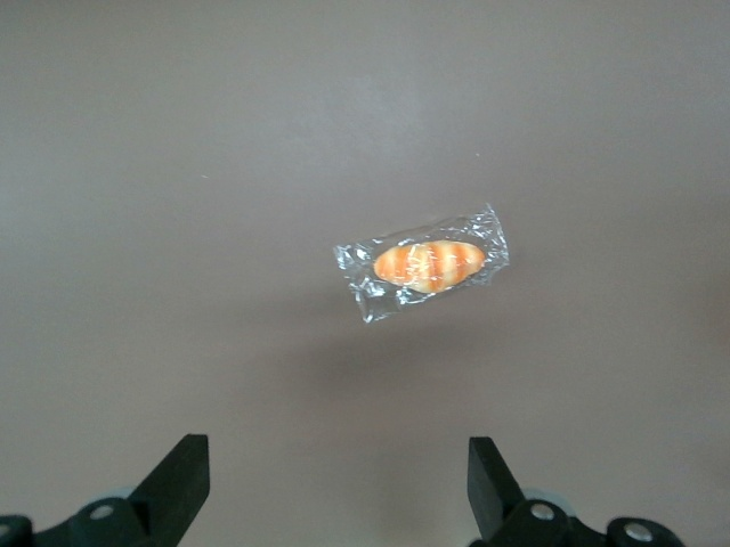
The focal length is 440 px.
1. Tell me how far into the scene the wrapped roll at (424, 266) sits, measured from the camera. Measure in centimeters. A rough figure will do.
53 cm
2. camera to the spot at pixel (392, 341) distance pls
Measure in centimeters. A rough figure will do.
57 cm
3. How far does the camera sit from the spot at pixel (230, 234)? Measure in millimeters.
552 mm
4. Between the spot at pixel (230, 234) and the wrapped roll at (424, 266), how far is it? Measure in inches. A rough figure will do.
10 in
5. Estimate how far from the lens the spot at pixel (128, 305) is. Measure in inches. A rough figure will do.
22 in
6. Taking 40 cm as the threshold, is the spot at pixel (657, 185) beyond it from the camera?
yep
